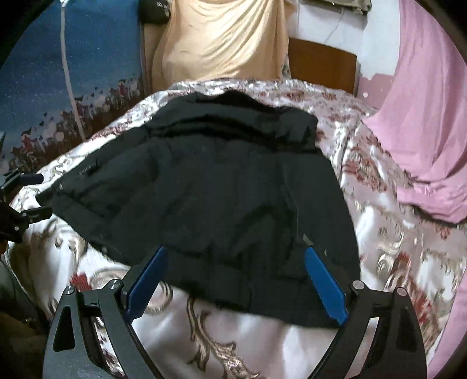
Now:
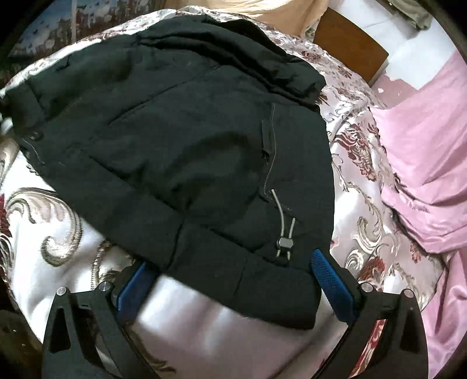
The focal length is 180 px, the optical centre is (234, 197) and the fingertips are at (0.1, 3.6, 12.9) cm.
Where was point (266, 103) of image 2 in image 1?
[277, 167]
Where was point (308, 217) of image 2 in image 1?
[335, 246]
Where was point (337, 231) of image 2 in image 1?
[362, 248]
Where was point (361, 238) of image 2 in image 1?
[384, 245]
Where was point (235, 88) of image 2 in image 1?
[249, 162]
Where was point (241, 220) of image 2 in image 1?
[288, 263]
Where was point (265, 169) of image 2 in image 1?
[294, 222]
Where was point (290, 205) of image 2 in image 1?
[316, 243]
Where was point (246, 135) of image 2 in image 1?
[272, 204]
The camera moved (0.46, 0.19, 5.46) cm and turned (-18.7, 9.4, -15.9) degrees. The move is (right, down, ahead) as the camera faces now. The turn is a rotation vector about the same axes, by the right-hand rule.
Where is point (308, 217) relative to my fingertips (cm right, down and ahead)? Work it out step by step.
Match in image 1: (335, 246)
Lens distortion: too large to triangulate
Depth by eye: about 14.1 cm
Right of the camera: about 6.2 cm
Down from the camera: about 1.7 cm
From the fingertips = (right, down, depth) - fingertips = (6.2, 1.7, 14.1) - (0.1, 3.6, 12.9) = (6.1, -1.9, 1.2) cm
Between the fingers? no
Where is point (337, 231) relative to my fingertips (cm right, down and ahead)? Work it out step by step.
Match in image 1: (362, 248)
Lens distortion: too large to triangulate
Depth by eye: about 17.5 cm
Right of the camera: about 11.5 cm
Down from the camera: about 3.9 cm
From the fingertips = (right, down, depth) - fingertips = (11.5, 3.9, 17.5) - (0.1, 3.6, 12.9) = (11.4, 0.3, 4.6) cm
Between the fingers? no
